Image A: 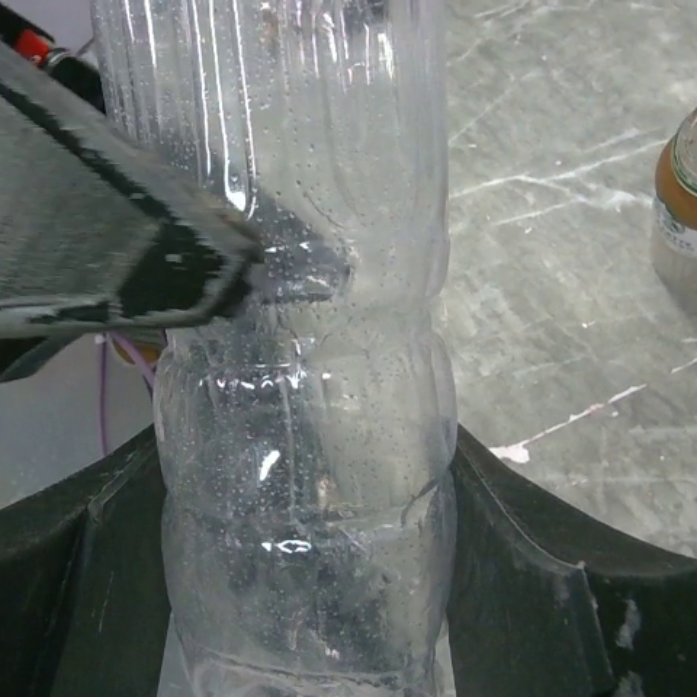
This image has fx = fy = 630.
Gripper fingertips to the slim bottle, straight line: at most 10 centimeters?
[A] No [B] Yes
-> B
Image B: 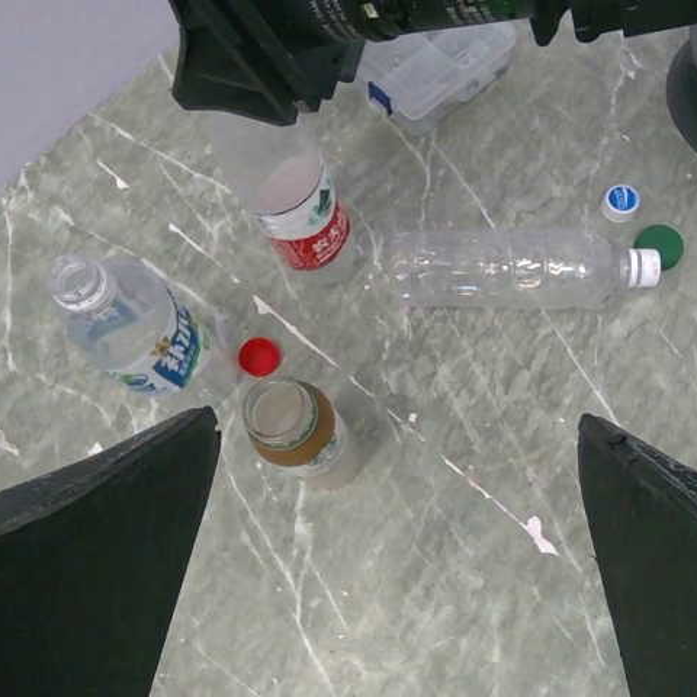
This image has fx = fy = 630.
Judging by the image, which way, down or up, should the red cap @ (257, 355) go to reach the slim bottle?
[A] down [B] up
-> B
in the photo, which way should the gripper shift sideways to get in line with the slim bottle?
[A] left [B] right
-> A
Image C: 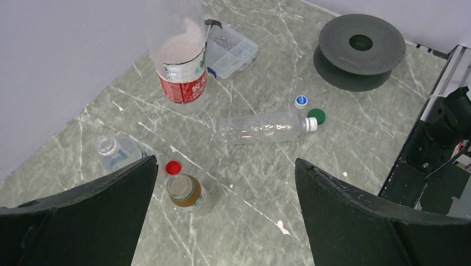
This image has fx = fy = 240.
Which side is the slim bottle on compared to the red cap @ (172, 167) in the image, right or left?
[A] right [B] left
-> A
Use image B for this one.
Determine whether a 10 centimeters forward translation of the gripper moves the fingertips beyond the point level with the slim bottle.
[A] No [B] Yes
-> A
